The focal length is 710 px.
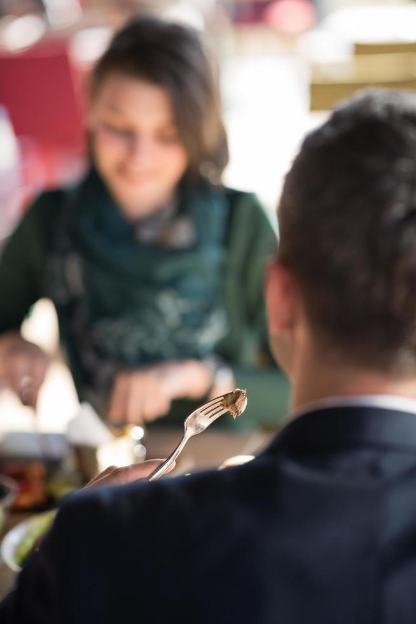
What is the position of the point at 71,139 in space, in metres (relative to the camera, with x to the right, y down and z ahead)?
(-0.68, -0.85, 3.55)

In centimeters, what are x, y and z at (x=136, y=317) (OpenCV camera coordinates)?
(-16, 1, 163)

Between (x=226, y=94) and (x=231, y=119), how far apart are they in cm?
47

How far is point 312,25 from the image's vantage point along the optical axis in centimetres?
863

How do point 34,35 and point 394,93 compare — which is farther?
point 34,35

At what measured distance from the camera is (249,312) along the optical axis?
171cm

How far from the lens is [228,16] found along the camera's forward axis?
28.3 ft

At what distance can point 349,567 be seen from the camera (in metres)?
0.51

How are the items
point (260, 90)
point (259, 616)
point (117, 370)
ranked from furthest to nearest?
point (260, 90) → point (117, 370) → point (259, 616)

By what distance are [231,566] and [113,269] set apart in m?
1.20

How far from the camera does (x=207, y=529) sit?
0.54 meters

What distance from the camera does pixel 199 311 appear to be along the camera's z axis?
1.66 meters

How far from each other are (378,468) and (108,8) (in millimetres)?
6639

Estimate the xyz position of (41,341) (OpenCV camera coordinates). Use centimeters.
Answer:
(-79, 14, 341)

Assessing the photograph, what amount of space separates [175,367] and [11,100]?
8.36 feet

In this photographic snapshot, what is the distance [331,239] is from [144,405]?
32.0 inches

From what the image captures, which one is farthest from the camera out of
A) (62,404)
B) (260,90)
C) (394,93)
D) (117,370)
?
(260,90)

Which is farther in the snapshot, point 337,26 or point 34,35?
point 337,26

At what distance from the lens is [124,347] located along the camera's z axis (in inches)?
63.8

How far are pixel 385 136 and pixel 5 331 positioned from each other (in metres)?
1.31

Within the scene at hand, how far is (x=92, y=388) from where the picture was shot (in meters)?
1.67

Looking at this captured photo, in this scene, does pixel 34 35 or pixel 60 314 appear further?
pixel 34 35

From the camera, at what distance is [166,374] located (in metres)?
1.40
